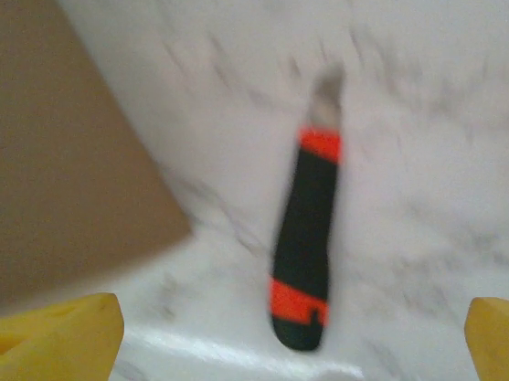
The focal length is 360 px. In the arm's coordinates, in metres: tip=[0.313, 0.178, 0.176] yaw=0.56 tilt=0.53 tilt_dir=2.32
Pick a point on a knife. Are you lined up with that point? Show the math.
Knife: pixel (306, 238)
Spot straight below the gripper: (320, 250)
Offset right in the picture ~ -0.009 m
Offset up in the picture ~ 0.008 m
Picture right, in the arm's axes = (cos(yaw), sin(yaw)) = (cos(0.56), sin(0.56)) = (0.847, 0.531)
Picture up, in the arm's axes = (-sin(yaw), cos(yaw)) = (-0.531, 0.847)
Move = offset right * picture right + offset up * picture up = -0.009 * (0.847, 0.531) + 0.008 * (-0.531, 0.847) = (-0.012, 0.002) m
New position = tip + move = (0.313, 0.178) + (-0.012, 0.002) = (0.301, 0.180) m
Length of the move = sqrt((-0.012)**2 + 0.002**2) = 0.012 m
Lined up (within 0.02 m)? 0.012 < 0.02, so yes
